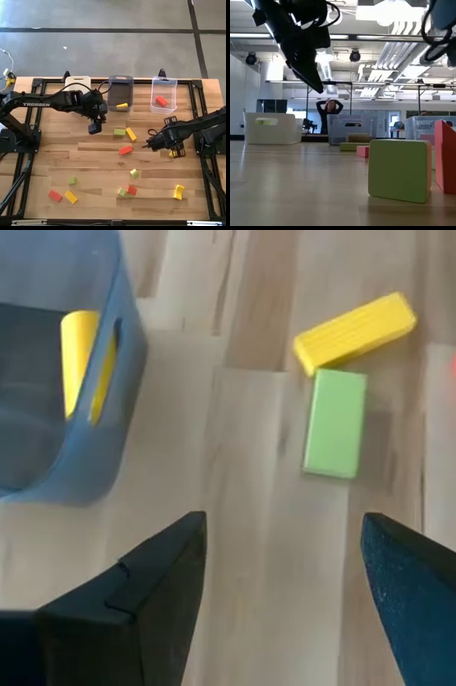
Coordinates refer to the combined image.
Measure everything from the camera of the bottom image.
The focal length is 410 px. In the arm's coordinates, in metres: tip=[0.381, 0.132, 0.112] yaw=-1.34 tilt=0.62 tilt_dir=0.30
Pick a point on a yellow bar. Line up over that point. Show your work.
Yellow bar: at (355, 332)
Where the gripper would land: (283, 554)
Gap right in the image: about 0.045 m
Gap up in the image: about 0.128 m
Image right, in the arm's axes = (cos(yaw), sin(yaw)) = (cos(-1.34), sin(-1.34)) = (0.229, -0.973)
Image up, in the arm's axes = (-sin(yaw), cos(yaw)) = (0.973, 0.229)
Move = gap right * image right + gap up * image up = 0.045 * (0.229, -0.973) + 0.128 * (0.973, 0.229) = (0.135, -0.014) m
Target = tip + move = (0.381, 0.132) + (0.135, -0.014) = (0.516, 0.118) m
Distance to move = sqrt(0.135^2 + (-0.014)^2) = 0.136 m
Lined up before the move (within 0.02 m)? 0.136 >= 0.02, so no
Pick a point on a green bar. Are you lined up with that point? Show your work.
Green bar: at (335, 421)
Where the gripper would land: (283, 554)
Gap right in the image: about 0.030 m
Gap up in the image: about 0.073 m
Image right, in the arm's axes = (cos(yaw), sin(yaw)) = (cos(-1.34), sin(-1.34)) = (0.229, -0.973)
Image up, in the arm's axes = (-sin(yaw), cos(yaw)) = (0.973, 0.229)
Move = gap right * image right + gap up * image up = 0.030 * (0.229, -0.973) + 0.073 * (0.973, 0.229) = (0.078, -0.012) m
Target = tip + move = (0.381, 0.132) + (0.078, -0.012) = (0.459, 0.120) m
Distance to move = sqrt(0.078^2 + (-0.012)^2) = 0.079 m
Lined up (within 0.02 m)? 0.079 >= 0.02, so no
